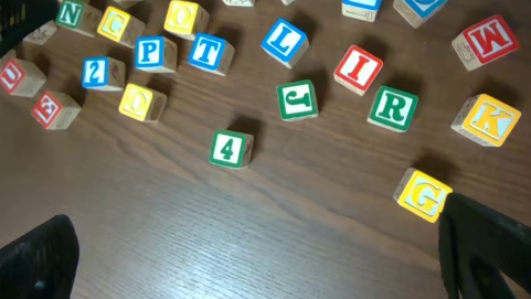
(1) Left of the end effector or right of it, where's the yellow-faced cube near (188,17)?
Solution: Confirmed: left.
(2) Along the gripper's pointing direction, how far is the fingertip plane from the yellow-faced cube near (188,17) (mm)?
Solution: Around 268mm to go.
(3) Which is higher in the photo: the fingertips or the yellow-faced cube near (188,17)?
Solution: The yellow-faced cube near (188,17) is higher in the photo.
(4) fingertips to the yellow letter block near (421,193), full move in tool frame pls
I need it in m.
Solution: The gripper should go 0.131m right, 0.104m down and 0.147m forward.
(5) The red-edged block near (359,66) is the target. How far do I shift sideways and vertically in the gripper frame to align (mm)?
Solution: Aligning the claw with the red-edged block near (359,66) in the gripper's frame takes 90mm right and 23mm down.
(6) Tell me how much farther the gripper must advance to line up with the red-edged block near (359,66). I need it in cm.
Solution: 20.7cm ahead.
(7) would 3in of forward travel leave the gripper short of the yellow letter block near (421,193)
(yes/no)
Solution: Yes.
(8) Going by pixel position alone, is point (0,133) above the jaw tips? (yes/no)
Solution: Yes.
